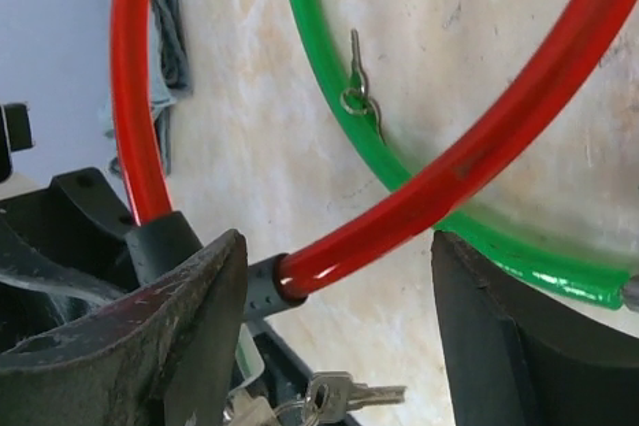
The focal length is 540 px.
Seen from the wrist camera, the small key located at (334, 393) is offset from the fingertips by 0.004 m left.
